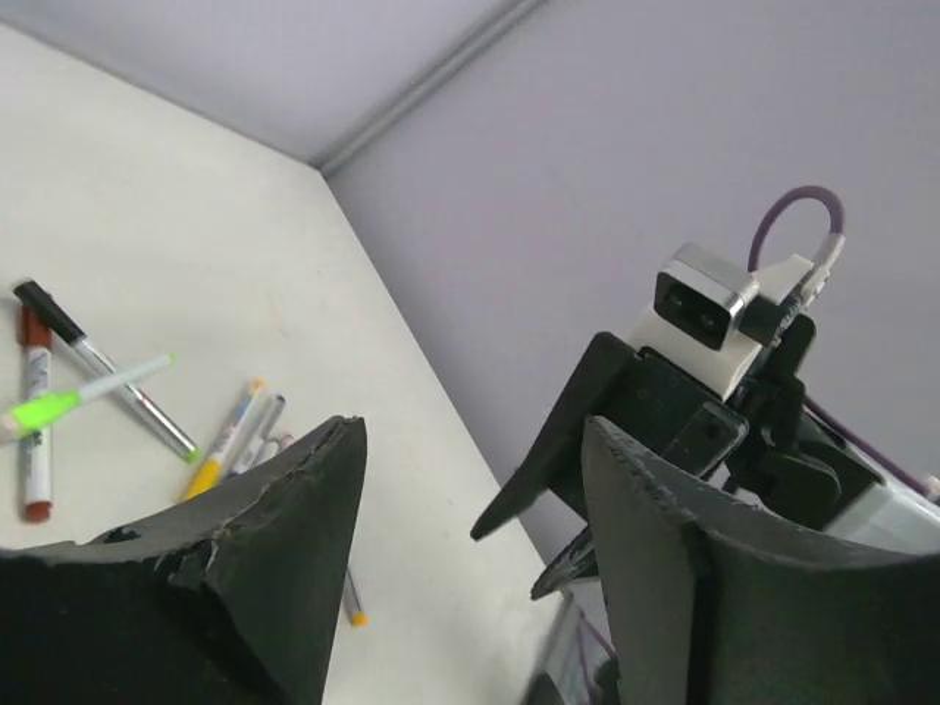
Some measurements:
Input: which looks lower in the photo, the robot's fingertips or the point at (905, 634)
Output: The point at (905, 634).
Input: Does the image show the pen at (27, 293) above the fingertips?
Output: Yep.
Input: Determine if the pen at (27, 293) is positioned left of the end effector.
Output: Yep.
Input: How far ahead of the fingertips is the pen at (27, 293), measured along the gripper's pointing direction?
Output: 14.6 centimetres.
